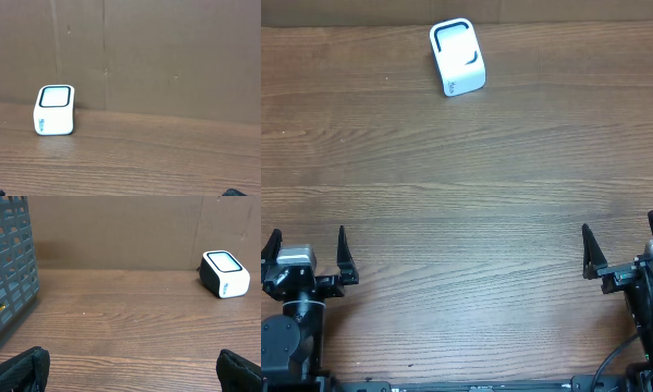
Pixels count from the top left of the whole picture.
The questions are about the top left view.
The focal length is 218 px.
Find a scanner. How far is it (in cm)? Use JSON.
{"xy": [55, 109], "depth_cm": 50.2}
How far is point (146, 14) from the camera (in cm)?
52.9
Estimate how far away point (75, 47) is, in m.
0.599
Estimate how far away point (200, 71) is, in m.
0.555
